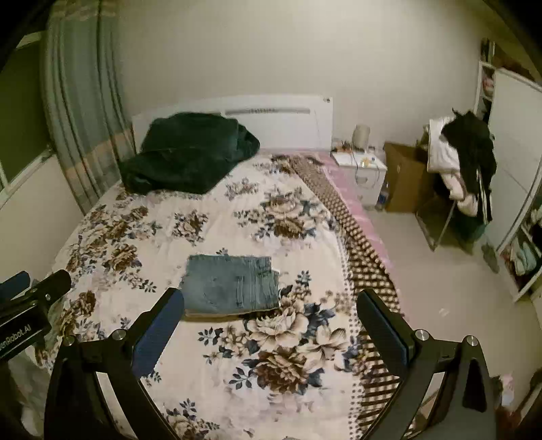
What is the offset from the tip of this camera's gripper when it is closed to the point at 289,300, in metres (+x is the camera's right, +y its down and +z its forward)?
(0.072, 0.217, 0.597)

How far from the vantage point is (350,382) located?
19.19 inches

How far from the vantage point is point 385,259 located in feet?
2.744

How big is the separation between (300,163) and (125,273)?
4.563ft

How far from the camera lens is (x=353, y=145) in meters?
1.866

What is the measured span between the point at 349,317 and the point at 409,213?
189.3 centimetres

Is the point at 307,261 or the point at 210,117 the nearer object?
the point at 307,261

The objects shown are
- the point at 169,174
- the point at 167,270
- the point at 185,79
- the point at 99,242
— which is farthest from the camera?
the point at 185,79

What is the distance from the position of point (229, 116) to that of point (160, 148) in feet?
2.367

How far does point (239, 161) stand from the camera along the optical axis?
5.205 feet

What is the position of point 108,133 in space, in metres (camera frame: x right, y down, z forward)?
(-1.521, -0.921, 1.387)

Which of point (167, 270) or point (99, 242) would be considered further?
point (99, 242)

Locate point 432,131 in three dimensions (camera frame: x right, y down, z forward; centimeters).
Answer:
(143.6, -87.1, 125.2)

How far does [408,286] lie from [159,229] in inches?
69.10

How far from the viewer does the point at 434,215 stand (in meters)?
1.869

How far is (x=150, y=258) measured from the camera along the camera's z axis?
871 mm

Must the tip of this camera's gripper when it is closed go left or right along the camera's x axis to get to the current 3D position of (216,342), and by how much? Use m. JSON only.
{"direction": "left", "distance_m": 0.176}

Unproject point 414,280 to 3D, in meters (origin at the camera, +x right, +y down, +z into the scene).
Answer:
(1.177, 0.403, 1.359)

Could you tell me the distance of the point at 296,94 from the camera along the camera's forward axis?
1.590 metres

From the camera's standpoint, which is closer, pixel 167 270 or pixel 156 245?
pixel 167 270

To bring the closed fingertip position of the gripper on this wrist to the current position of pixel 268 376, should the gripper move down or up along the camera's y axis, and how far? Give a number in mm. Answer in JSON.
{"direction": "down", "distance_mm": 412}

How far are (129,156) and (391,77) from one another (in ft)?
9.134

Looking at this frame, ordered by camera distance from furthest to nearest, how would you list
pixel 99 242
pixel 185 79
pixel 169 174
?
pixel 185 79, pixel 169 174, pixel 99 242

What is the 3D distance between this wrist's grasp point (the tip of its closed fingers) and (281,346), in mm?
579

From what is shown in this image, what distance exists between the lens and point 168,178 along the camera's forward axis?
1226mm

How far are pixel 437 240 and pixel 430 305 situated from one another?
2.326 feet

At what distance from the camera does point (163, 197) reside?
122.4 cm
